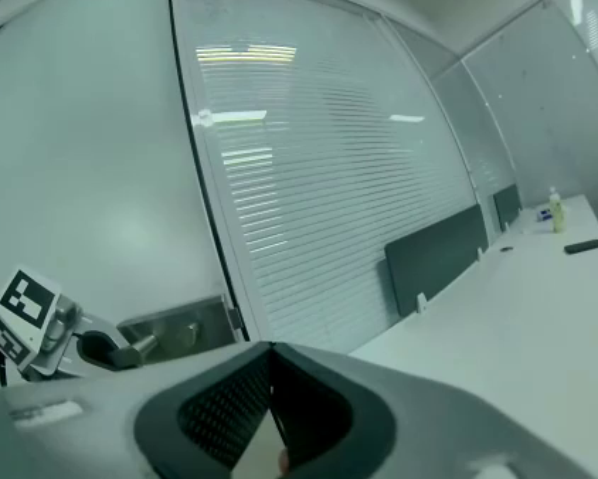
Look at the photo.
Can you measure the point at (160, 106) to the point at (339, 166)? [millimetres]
524 mm

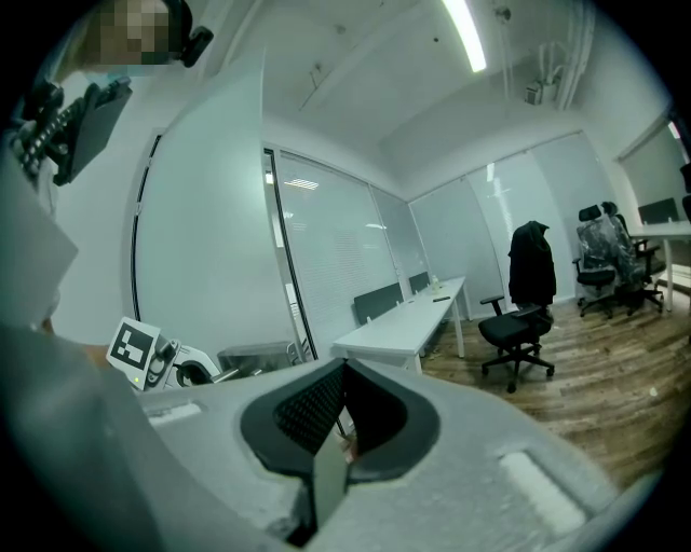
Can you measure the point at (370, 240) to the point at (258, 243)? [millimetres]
1114 mm

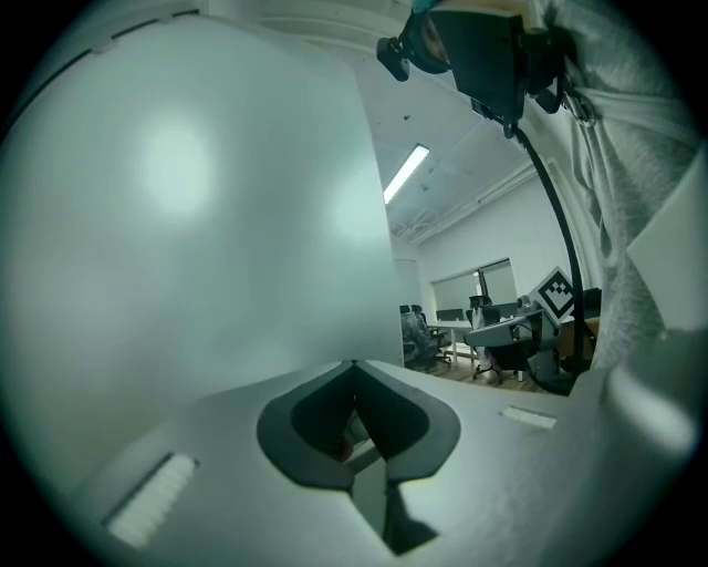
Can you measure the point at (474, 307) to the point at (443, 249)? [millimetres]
2161 mm

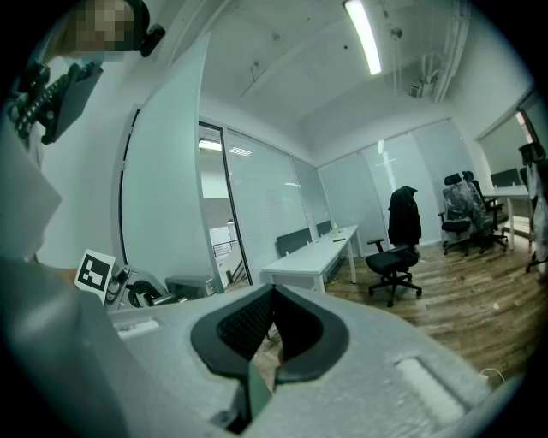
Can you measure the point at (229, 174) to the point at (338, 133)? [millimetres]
2751 mm

